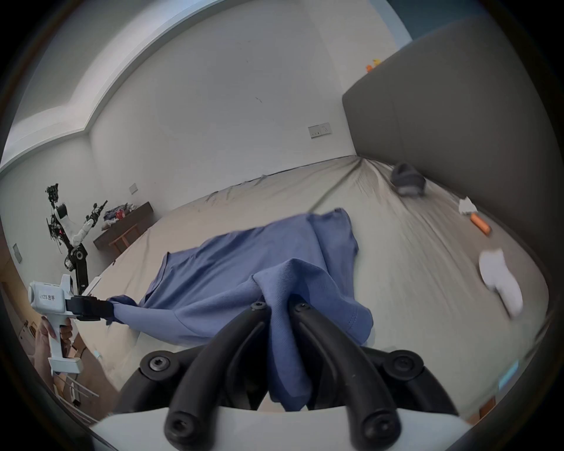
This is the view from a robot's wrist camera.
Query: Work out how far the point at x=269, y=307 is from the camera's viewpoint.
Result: Roughly 9.3 cm
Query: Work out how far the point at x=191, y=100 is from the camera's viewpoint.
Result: Roughly 108.0 cm
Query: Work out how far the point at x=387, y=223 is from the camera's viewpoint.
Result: Roughly 35.0 cm
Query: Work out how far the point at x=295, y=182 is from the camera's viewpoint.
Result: Roughly 91.3 cm
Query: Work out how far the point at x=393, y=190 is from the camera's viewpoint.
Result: Roughly 47.3 cm
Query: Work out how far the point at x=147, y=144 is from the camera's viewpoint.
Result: Roughly 126.9 cm
